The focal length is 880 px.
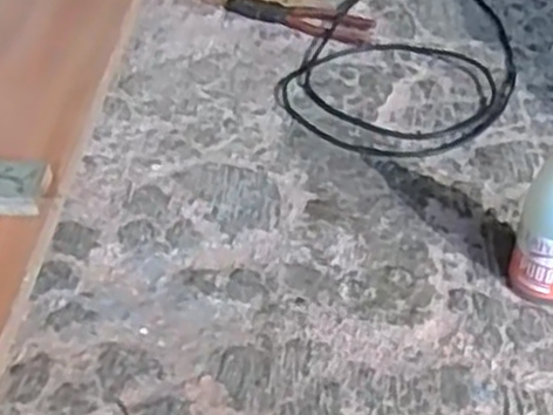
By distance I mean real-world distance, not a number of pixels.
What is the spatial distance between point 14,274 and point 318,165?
1.177 feet

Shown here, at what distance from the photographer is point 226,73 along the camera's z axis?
1129 millimetres

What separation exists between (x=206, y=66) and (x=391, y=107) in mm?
251

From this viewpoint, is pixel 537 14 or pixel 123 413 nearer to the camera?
pixel 123 413

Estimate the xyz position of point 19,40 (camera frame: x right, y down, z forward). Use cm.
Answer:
(-29.9, -19.4, 105.4)

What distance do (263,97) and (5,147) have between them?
0.321 metres

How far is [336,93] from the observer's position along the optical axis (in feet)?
3.541

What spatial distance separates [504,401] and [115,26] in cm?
65.4

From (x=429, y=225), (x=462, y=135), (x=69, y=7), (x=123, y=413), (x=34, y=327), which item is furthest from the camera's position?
(x=69, y=7)

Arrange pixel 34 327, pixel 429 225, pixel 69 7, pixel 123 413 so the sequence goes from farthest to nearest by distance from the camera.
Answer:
pixel 69 7
pixel 429 225
pixel 34 327
pixel 123 413

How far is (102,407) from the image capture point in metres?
0.714

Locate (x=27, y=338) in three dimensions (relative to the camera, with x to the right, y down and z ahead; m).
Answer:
(-0.213, 0.112, 0.771)

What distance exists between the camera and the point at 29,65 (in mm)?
1012

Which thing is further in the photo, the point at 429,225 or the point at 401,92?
the point at 401,92

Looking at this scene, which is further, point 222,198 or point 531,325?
point 222,198

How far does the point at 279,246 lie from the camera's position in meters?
0.862

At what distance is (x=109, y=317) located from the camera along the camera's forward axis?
0.797 m

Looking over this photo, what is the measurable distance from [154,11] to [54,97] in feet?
1.061

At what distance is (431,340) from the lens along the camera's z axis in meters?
0.767

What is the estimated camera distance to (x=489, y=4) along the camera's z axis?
1.228 meters

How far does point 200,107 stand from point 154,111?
55 millimetres

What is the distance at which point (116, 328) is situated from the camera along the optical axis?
30.96 inches

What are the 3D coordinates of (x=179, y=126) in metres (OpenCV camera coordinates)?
(-0.111, -0.094, 1.033)
